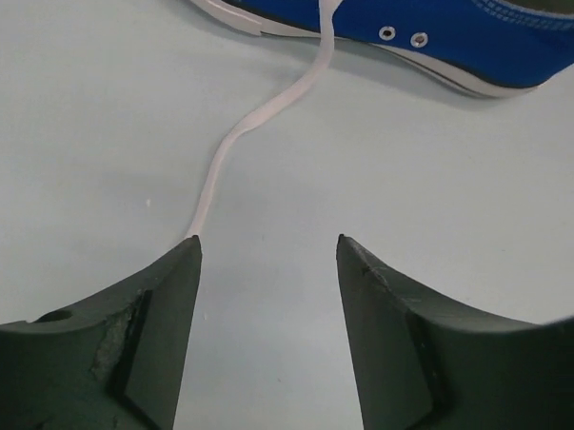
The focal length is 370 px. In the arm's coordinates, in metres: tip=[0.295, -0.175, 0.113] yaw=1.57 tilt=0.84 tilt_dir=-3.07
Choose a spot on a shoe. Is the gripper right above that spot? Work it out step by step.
Shoe: at (492, 34)
Spot straight below the gripper: (281, 223)
Error right in the picture ≈ 0.108 m
Error up in the picture ≈ 0.098 m
Picture right, in the arm's axes = (cos(yaw), sin(yaw)) = (cos(1.57), sin(1.57)) = (0.001, 1.000)
Picture up, in the arm's axes = (-sin(yaw), cos(yaw)) = (-1.000, 0.001)
Move = error right × picture right + error up × picture up = 0.108 × (0.001, 1.000) + 0.098 × (-1.000, 0.001) = (-0.098, 0.108) m
New position = tip + move = (0.295, -0.175) + (-0.098, 0.108) = (0.197, -0.067) m
Distance to move = √((-0.098)² + 0.108²) = 0.146 m
Lined up (within 0.02 m)? 0.146 ≥ 0.02, so no
